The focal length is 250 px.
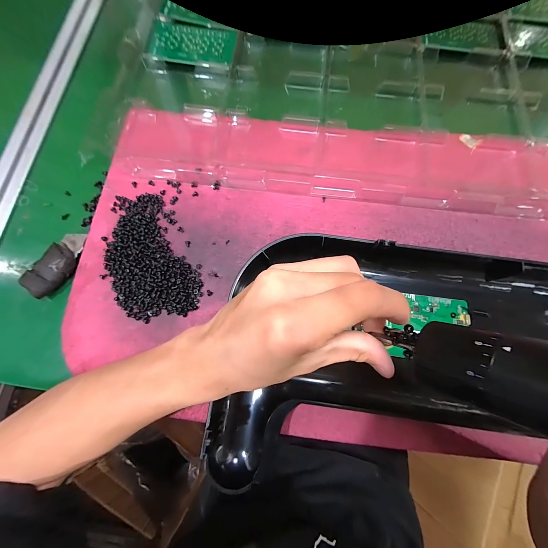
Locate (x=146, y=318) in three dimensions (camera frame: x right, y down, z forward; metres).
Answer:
(-0.124, 0.043, 0.240)

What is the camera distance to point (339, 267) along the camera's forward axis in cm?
14.7

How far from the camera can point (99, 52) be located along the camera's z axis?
0.325 meters

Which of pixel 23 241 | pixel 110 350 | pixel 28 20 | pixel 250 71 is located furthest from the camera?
pixel 28 20

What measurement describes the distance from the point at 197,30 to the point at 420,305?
43.2 centimetres

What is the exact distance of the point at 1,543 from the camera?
161 millimetres

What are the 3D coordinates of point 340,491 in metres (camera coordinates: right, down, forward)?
(0.091, 0.296, 0.335)

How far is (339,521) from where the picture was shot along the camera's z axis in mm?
318

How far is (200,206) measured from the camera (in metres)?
0.272

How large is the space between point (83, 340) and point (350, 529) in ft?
1.291

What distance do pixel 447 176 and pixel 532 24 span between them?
276 mm

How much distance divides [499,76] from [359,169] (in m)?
0.254

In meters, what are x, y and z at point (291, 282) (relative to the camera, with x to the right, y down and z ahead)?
(0.009, 0.004, 0.124)

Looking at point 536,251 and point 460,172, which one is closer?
point 536,251

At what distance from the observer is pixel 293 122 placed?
29.4 cm

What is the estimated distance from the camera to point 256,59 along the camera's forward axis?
32.8 centimetres

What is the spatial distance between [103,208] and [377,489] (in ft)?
1.664

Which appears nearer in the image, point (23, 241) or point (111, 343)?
point (111, 343)

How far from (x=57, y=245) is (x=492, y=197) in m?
0.467

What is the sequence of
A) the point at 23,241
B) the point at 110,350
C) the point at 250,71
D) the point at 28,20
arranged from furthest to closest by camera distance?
the point at 28,20, the point at 250,71, the point at 23,241, the point at 110,350

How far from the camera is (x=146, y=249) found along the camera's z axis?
0.830 feet

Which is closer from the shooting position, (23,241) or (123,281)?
(123,281)

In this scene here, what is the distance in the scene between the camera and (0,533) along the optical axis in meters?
0.164
